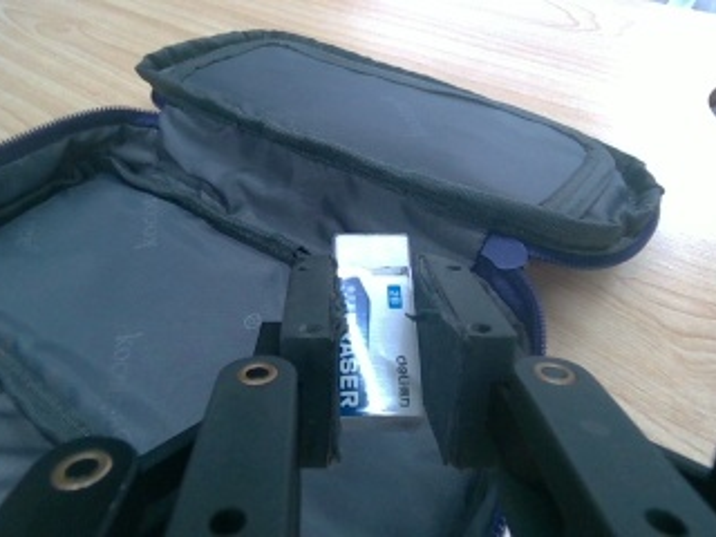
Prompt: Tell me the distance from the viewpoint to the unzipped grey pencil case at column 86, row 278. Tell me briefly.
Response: That's 18 cm.

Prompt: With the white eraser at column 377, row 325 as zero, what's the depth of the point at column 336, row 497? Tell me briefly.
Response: Around 4 cm deeper.

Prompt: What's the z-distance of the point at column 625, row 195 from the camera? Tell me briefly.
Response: Around 17 cm.

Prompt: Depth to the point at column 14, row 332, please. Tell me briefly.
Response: It's roughly 16 cm from the lens.

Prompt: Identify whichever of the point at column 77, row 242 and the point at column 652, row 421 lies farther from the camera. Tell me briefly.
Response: The point at column 77, row 242 sits farther back.

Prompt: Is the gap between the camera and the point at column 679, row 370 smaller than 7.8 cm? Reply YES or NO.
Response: NO

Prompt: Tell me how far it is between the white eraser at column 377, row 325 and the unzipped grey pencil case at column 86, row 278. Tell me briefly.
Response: Approximately 14 cm.

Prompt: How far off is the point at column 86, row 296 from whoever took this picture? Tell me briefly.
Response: That's 18 cm.

